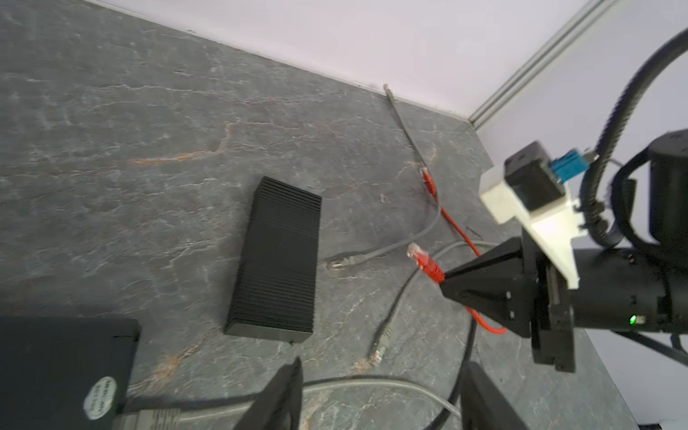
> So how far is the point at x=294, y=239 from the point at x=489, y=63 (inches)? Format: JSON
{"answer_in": 24.1}
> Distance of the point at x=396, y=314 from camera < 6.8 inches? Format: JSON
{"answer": false}
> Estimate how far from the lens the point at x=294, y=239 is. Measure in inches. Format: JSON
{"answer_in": 12.0}
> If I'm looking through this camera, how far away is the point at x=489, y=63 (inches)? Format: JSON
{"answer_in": 25.6}
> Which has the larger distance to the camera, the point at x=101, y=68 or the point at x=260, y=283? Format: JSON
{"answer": "point at x=101, y=68"}
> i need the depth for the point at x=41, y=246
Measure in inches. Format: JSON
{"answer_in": 9.3}
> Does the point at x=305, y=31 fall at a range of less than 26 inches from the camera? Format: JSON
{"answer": true}
